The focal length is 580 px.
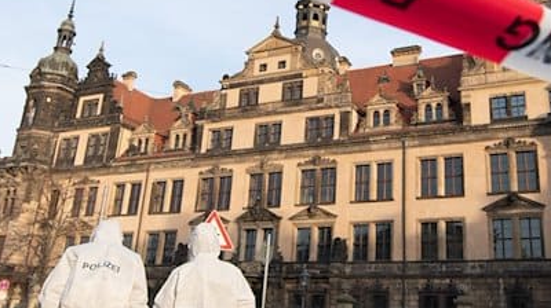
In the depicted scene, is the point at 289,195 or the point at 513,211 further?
the point at 289,195

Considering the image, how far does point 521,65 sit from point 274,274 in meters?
29.8

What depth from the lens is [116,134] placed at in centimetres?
4466

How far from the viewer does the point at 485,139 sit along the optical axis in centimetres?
2837

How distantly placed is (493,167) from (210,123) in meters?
18.5

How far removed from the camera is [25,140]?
160 ft

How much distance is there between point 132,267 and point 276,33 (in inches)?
1334

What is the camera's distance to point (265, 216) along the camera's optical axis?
33780 mm

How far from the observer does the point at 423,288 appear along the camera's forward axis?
90.7 ft

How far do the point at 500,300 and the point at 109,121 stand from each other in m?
30.6

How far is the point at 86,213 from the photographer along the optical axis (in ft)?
143

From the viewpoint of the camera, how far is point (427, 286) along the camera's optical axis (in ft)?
90.3

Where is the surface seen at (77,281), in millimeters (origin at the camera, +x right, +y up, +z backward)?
(-1402, -943, -4974)

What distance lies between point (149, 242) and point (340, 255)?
44.5 ft

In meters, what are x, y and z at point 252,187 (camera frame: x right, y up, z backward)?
(-1.01, -1.91, -35.70)

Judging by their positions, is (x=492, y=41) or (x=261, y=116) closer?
(x=492, y=41)

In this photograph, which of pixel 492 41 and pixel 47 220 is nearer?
pixel 492 41

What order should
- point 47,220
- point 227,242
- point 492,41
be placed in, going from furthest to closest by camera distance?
point 47,220
point 227,242
point 492,41

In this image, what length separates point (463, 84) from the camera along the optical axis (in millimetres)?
29698

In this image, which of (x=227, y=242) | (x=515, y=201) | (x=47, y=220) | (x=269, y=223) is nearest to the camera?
(x=227, y=242)

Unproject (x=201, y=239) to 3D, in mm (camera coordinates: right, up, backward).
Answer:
(-620, -792, -5860)

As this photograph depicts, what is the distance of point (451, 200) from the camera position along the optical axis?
28675 millimetres

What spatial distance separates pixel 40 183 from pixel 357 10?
47469 millimetres
